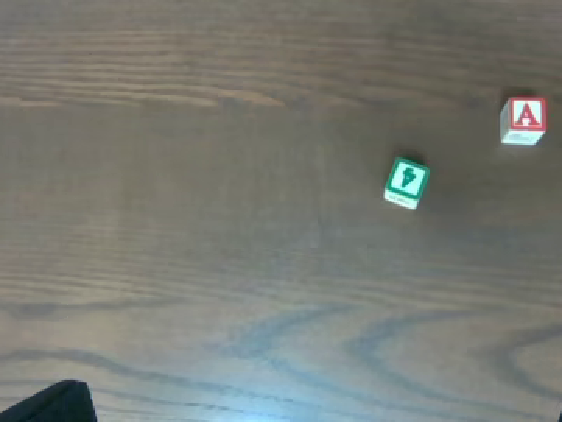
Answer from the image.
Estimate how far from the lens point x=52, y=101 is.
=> Roughly 513mm
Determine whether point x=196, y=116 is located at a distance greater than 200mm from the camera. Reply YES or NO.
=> YES
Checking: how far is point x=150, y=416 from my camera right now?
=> Roughly 426mm
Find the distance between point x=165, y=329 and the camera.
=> Roughly 442mm
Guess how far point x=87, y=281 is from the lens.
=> Roughly 464mm
